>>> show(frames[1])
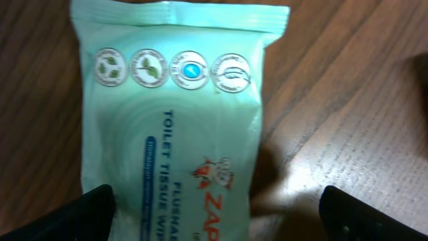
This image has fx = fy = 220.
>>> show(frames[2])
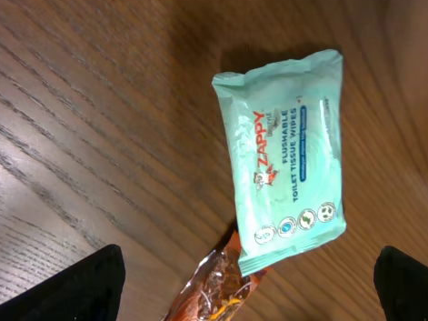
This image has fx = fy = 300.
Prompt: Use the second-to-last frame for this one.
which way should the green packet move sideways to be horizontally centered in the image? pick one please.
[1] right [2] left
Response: 1

